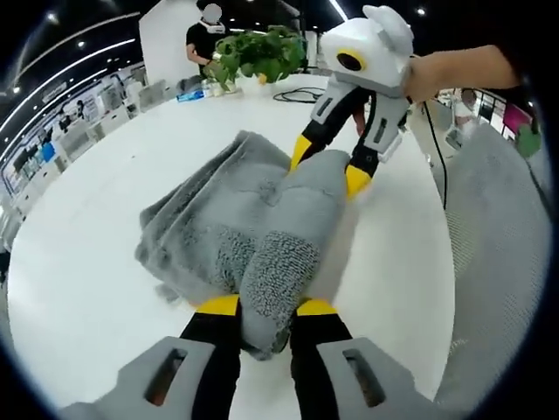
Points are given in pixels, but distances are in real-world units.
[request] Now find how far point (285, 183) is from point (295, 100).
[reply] About 49.0 cm.
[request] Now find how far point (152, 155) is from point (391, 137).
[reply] About 40.2 cm.
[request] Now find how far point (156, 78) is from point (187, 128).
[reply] About 338.1 cm.
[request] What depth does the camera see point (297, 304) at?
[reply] About 9.1 cm.
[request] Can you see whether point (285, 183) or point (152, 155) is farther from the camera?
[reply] Point (152, 155).
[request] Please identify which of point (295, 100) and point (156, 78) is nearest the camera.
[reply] Point (295, 100).
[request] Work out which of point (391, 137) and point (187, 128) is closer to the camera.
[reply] Point (391, 137).
